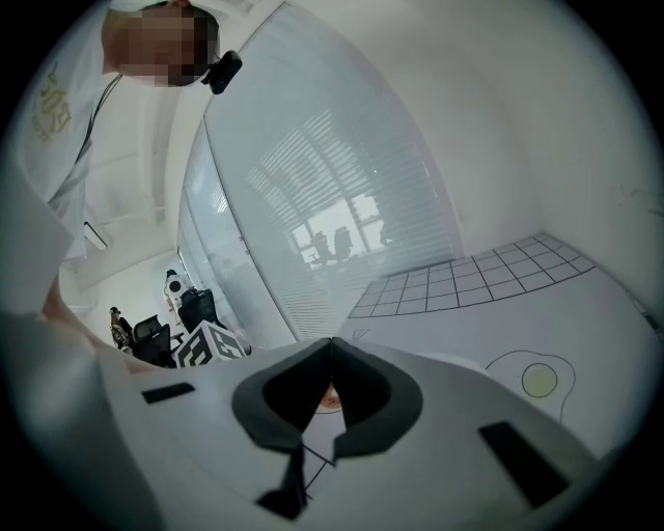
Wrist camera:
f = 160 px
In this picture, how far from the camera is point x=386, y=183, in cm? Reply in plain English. The distance from the camera to point x=386, y=183 is 45.8 centimeters.
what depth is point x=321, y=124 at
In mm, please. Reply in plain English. In this image, the depth of point x=321, y=124 is roughly 470 millimeters.
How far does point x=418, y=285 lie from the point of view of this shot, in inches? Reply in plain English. The distance between the lens and point x=418, y=285 is 15.6 inches.
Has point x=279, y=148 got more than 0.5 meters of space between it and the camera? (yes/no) yes
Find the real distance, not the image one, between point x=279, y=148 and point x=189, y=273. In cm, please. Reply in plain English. The Euclidean distance from point x=279, y=148 to point x=189, y=273 measures 349.5 centimeters.
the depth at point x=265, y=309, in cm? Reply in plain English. From where the picture was taken, point x=265, y=309 is about 121.2 centimeters away.
